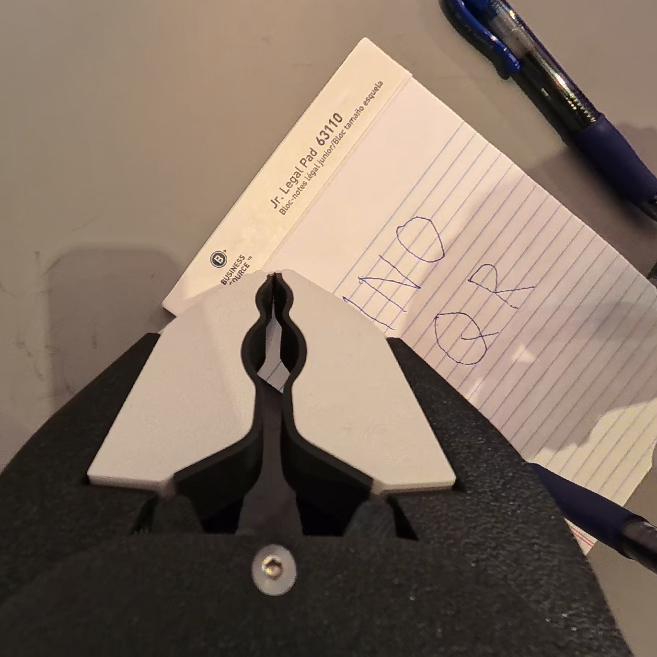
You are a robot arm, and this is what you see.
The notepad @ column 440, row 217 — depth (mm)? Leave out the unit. 158
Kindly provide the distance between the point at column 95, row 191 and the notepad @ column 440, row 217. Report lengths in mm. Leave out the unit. 133
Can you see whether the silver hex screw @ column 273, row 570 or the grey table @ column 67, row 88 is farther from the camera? grey table
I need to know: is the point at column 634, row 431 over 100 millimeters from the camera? yes
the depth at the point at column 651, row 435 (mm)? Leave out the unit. 190
